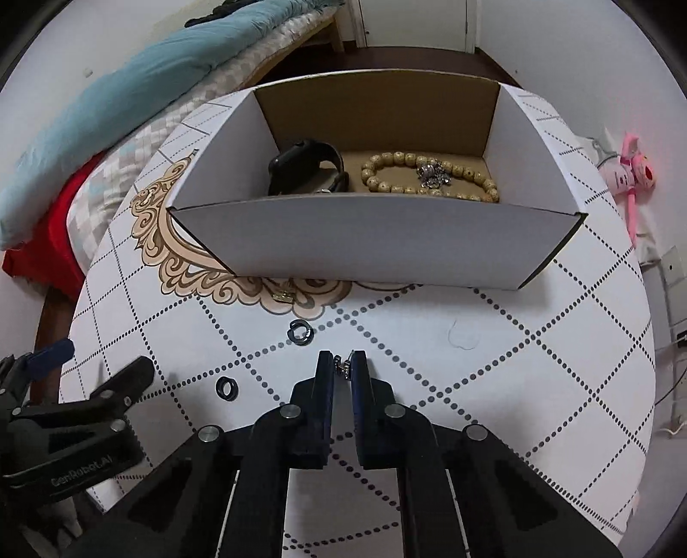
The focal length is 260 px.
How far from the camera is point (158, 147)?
1.031ft

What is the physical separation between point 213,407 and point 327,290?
96mm

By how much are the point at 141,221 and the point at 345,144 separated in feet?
0.719

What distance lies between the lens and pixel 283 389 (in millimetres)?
129

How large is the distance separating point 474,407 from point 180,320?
18.5 centimetres

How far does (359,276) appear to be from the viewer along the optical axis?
0.139 meters

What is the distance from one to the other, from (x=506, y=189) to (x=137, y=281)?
0.289 metres

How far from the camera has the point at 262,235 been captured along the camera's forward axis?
0.368 ft

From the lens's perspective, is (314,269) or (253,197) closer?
(314,269)

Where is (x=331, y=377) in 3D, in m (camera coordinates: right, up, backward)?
(-0.004, -0.035, -0.103)

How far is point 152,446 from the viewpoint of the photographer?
12.2cm

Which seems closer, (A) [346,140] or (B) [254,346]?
(B) [254,346]

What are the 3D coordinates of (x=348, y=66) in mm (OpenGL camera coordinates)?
(40, 1394, -1201)

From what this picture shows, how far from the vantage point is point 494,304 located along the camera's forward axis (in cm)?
12.8

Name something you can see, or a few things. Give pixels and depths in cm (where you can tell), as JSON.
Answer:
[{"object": "round white tabletop", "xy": [494, 365], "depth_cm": 11.6}, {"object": "black wristwatch", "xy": [307, 170], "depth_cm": 17.1}, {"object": "tiny silver earring", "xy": [342, 367], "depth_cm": 12.8}, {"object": "beige beaded bracelet", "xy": [469, 173]}, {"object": "open white cardboard box", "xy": [374, 245], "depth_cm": 11.0}]

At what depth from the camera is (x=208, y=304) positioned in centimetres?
15.6

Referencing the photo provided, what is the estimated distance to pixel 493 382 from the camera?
0.369ft

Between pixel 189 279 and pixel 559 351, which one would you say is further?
pixel 189 279
